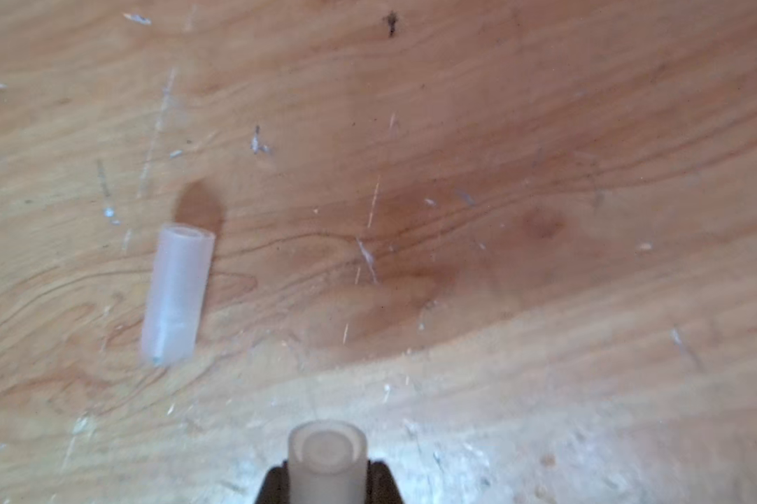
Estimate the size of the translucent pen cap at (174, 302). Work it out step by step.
True span ≈ 3.7 cm
Edge pixels: (163, 365), (189, 225)
Apparent span = sqrt((189 - 163)^2 + (365 - 225)^2) = 142 px
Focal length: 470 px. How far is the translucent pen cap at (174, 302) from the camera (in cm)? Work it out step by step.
Distance = focal length * true span / apparent span = 470 * 3.7 / 142 = 12.2 cm
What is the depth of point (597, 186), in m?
0.120
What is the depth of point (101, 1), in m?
0.139
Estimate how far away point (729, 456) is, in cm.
12.0
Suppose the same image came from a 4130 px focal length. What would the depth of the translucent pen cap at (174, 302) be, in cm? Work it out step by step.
Distance = focal length * true span / apparent span = 4130 * 3.7 / 142 = 107.6 cm
